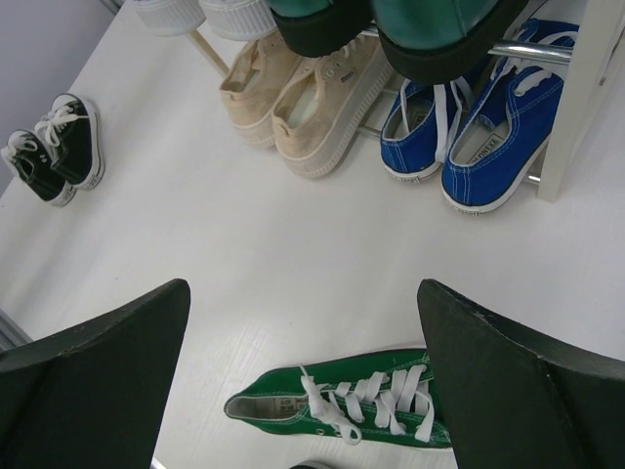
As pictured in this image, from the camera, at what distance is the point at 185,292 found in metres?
0.143

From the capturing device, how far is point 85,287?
23.94 inches

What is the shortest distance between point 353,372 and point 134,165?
0.527 m

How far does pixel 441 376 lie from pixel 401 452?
11.28 inches

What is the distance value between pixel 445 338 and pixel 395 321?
291 millimetres

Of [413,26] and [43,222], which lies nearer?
[413,26]

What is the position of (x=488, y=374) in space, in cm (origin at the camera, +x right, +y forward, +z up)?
(4.3, 9.2, -3.3)

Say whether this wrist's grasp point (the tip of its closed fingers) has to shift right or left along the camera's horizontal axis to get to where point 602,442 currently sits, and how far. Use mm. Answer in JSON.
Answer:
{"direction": "right", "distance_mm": 49}

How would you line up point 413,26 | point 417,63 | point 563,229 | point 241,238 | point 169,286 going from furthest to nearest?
point 241,238 > point 563,229 > point 417,63 > point 413,26 > point 169,286

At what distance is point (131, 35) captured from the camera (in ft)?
2.690

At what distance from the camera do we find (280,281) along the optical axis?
18.54 inches

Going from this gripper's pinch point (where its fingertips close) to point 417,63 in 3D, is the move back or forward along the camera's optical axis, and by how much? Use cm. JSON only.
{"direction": "forward", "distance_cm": 9.2}

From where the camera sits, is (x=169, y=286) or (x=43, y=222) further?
(x=43, y=222)

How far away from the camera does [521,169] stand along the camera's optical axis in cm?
34.8

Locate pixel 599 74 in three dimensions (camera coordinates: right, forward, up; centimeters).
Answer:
(18.0, 23.7, 10.2)

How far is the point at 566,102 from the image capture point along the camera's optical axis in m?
0.257

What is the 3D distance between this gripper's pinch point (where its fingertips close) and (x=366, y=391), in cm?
21.4

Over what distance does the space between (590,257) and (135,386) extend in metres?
0.397

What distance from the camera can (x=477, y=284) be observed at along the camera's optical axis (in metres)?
0.383

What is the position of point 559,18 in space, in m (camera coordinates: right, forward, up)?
(0.257, 0.395, 0.229)

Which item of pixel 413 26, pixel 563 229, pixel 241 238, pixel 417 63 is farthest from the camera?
pixel 241 238

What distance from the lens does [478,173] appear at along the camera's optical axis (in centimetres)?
32.5

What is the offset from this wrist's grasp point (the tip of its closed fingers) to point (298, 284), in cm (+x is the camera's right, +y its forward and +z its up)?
(-1.3, 31.2, -3.7)

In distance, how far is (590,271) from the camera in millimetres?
349

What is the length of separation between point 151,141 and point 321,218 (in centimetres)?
37.7

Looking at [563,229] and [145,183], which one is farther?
[145,183]

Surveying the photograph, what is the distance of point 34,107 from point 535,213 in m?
1.011
